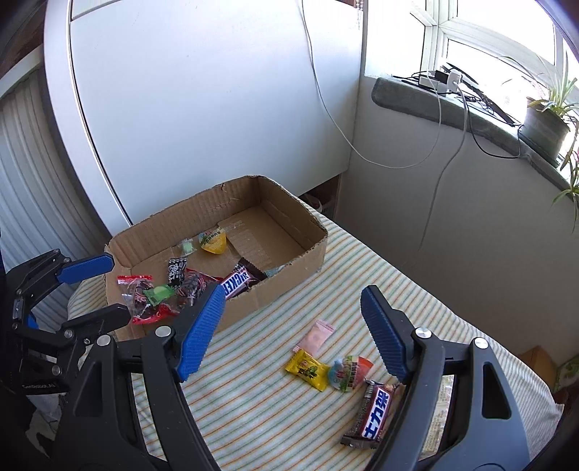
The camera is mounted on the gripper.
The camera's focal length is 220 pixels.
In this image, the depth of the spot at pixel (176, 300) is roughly 214 mm.
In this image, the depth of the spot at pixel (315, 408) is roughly 164 mm.
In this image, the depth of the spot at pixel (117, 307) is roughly 101 mm.
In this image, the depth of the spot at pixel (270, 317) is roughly 237 mm.
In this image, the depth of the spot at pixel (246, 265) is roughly 267 mm.
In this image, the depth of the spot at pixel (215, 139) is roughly 349 mm.
